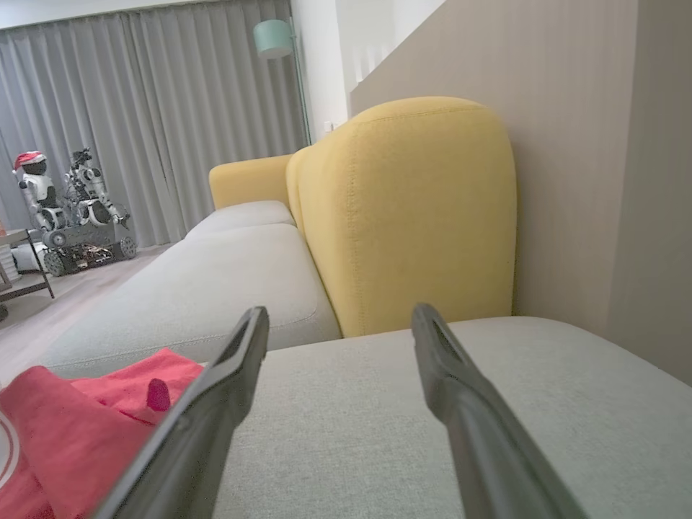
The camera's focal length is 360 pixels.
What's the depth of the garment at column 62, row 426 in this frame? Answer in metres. roughly 0.194 metres
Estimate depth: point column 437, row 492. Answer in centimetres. roughly 22.5 centimetres
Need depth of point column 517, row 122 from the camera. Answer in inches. roughly 24.0 inches
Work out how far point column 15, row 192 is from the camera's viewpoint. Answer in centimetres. roughly 319.9 centimetres
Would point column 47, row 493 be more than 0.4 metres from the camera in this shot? no
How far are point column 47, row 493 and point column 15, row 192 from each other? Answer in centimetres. roughly 426.6 centimetres
